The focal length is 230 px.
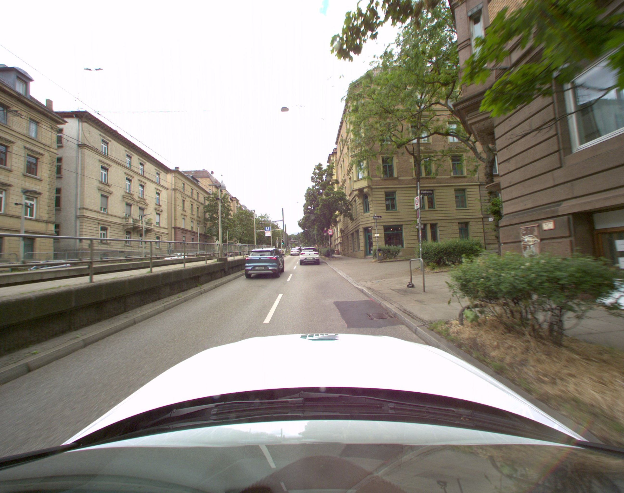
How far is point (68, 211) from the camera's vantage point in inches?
956

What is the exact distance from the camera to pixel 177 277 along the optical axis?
7304 millimetres

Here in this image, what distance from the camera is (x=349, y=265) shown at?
56.5 ft

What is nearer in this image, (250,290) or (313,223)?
(250,290)

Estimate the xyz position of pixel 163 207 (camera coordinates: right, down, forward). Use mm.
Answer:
(-24994, -6056, 38051)

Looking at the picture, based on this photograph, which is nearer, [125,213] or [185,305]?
[185,305]

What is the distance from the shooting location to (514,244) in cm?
626

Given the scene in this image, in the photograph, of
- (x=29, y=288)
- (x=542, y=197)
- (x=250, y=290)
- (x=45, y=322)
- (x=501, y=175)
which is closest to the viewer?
(x=45, y=322)

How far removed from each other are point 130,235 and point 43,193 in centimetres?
1055

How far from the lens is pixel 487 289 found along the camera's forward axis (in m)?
2.92

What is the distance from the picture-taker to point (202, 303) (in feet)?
21.4

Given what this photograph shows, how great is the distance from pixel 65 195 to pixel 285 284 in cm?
2949

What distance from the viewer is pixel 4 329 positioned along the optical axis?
3140mm

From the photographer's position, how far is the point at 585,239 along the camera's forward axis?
4.94m

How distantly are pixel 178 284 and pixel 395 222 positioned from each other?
1996cm

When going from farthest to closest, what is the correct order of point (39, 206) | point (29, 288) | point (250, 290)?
point (39, 206) > point (250, 290) > point (29, 288)

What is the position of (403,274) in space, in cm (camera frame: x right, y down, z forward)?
(389, 131, 1045)

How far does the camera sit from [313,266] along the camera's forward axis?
62.4ft

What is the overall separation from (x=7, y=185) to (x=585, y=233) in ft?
107

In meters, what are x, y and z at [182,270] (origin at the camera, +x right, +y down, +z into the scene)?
(-4.39, 0.81, 7.67)

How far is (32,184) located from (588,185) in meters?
33.4

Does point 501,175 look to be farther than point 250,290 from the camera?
No

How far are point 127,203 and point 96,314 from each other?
33487 millimetres
